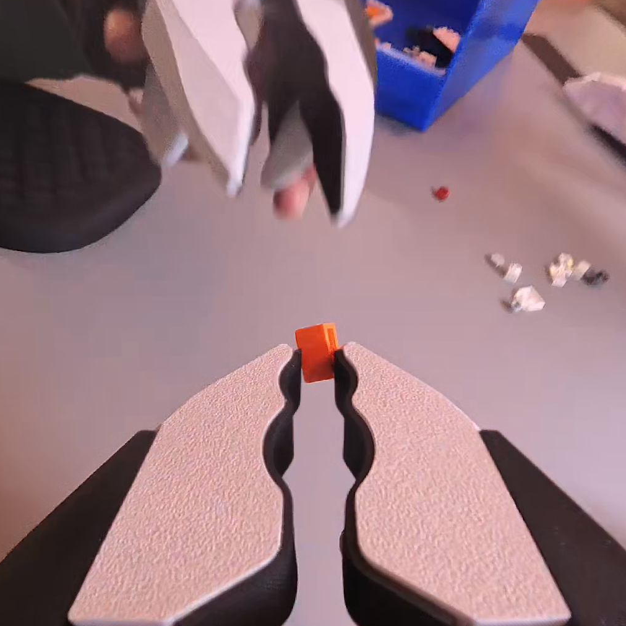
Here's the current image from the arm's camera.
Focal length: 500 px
**Question:** Is the surface at <461, 326> nearer to the camera than the surface at <354, 595>, or the other way round?
**Answer:** The surface at <354, 595>.

**Question:** Figure out the depth difference between the surface at <31, 393> and the closer surface at <367, 144>
Use cm. No need to be exact.
**Answer:** About 5 cm.

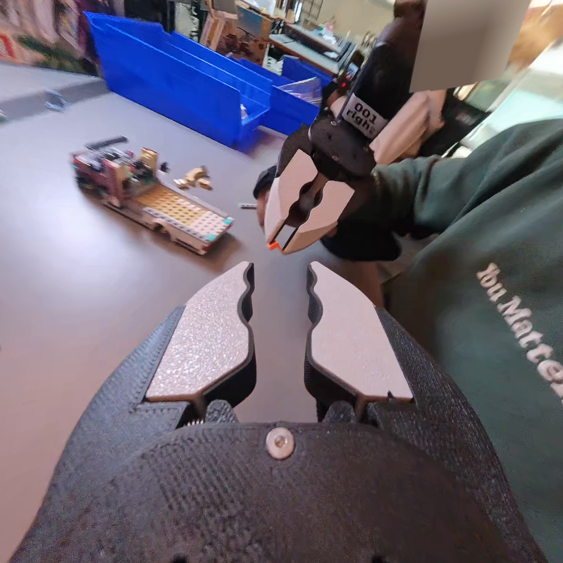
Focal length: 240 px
**Question:** Is the surface at <513, 110> nearer to the camera than the surface at <248, 362>, or the other way round?
**Answer:** The surface at <248, 362>.

**Question:** Figure out the depth difference between the surface at <325, 2> and the closer surface at <67, 302>
Use cm. No need to be exact.
**Answer:** About 377 cm.

